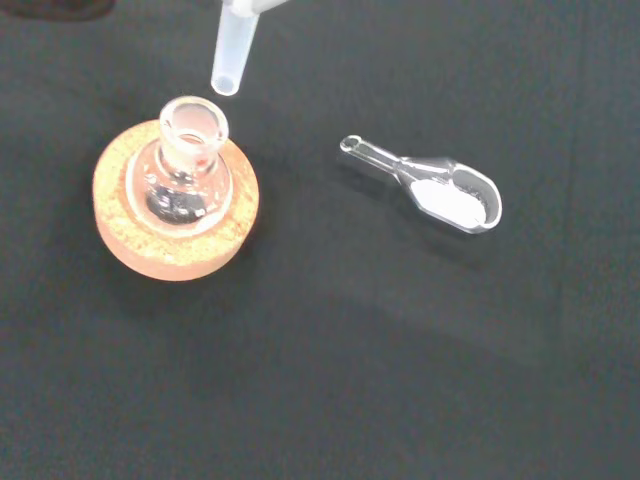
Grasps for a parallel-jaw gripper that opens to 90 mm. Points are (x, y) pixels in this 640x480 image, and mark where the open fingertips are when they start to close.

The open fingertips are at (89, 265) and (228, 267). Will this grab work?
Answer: No

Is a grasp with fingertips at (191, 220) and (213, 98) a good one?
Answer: Yes

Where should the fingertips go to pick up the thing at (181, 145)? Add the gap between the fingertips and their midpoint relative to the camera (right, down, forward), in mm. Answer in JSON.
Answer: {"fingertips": [[81, 129], [283, 190]], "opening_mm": 90, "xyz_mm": [-60, -36, 272]}

